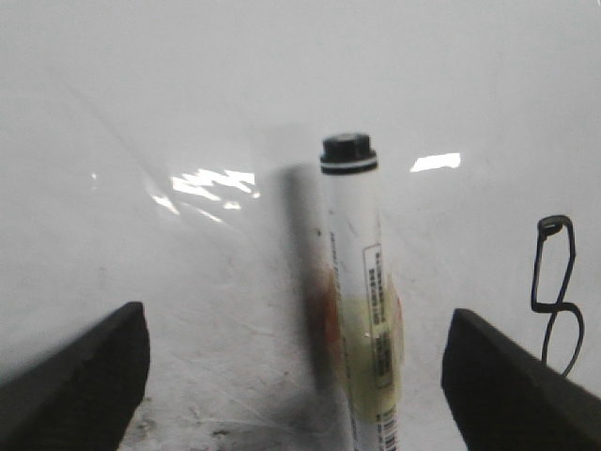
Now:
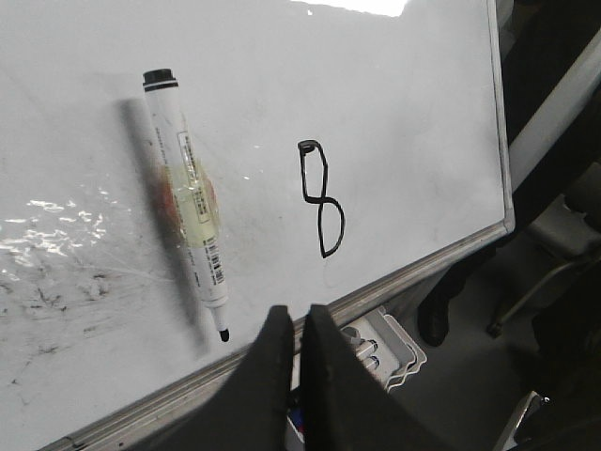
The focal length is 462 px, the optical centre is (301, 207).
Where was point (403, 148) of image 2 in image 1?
out of view
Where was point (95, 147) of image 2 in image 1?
[237, 243]
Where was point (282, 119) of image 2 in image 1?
[521, 185]
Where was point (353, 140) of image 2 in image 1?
out of view
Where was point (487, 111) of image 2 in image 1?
out of view
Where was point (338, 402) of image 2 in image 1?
on the gripper
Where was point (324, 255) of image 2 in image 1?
hidden
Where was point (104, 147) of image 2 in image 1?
[250, 243]
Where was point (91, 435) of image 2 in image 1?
out of view
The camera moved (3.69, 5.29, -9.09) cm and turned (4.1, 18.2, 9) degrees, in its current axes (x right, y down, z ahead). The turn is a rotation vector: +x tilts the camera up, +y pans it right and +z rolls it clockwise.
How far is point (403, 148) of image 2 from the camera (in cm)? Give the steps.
In image 1: out of view, so can't triangulate
Depth ≈ 40.2 cm
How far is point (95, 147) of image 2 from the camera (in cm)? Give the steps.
In image 1: (237, 243)
Lens distortion: small
Corrected for the turn = (237, 243) rotated by (-4.1, -18.2, -9) degrees = (84, 305)
Parallax in y = 305 - 147 = 158 px
Pixels from centre = 305 - 207 = 98 px
Depth = (focal length × move down - pixels from centre × move ahead) / parallax = (462 × 5.29 - 98 × (-9.09)) / 158 = (2443.98 - (-890.82)) / 158 = 3334.8 / 158 = 21.1 cm
